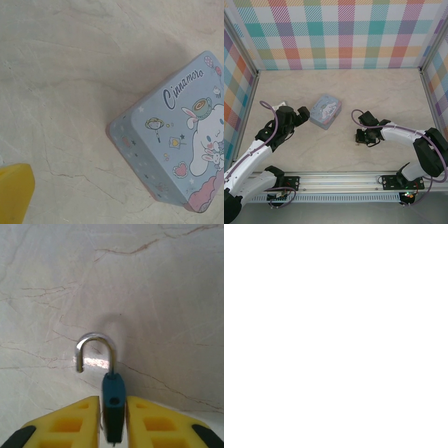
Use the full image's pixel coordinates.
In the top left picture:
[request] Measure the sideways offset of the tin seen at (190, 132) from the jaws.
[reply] 58 mm to the right
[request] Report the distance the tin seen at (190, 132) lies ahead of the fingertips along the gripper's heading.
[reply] ~128 mm
